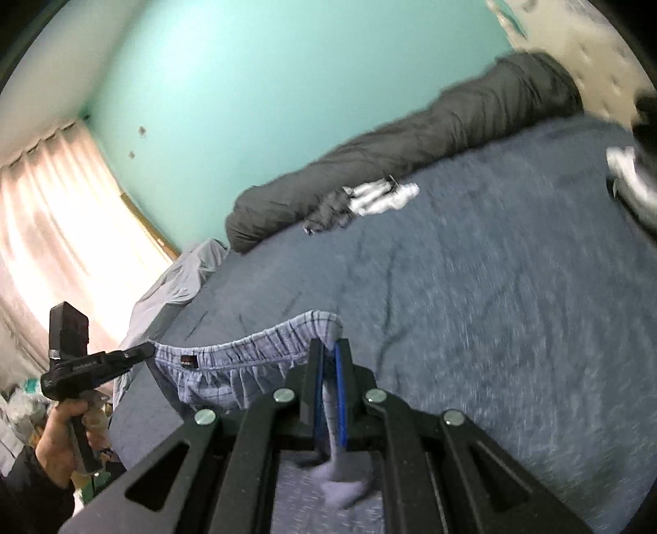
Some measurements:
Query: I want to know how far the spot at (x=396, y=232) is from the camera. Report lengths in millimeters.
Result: 587 millimeters.
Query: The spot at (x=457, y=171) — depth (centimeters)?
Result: 62.8 centimeters.
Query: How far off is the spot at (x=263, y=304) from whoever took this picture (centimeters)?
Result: 68.5 centimeters.
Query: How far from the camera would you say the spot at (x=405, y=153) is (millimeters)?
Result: 762 millimeters.
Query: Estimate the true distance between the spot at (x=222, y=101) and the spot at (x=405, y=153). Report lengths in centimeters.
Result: 101.8 centimeters.
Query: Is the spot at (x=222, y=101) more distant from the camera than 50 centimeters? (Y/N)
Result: Y.
